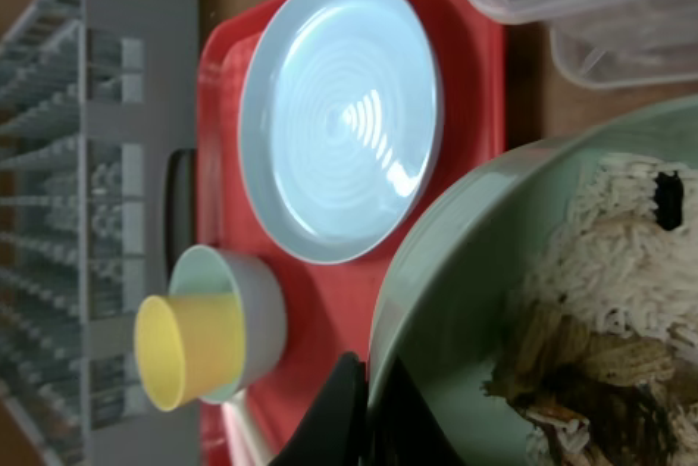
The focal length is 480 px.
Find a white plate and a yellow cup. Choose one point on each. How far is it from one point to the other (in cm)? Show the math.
White plate: pixel (341, 91), depth ≈ 31.7 cm
Yellow cup: pixel (188, 325), depth ≈ 30.6 cm
Gap in the image plane ≈ 18.1 cm
Depth gap = 31.7 − 30.6 = 1.1 cm
Distance = √(gap in the image plane² + depth gap²) = √(18.1² + 1.1²) = 18.1 cm
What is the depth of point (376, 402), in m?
0.07
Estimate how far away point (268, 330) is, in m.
0.33
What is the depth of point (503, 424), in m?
0.13
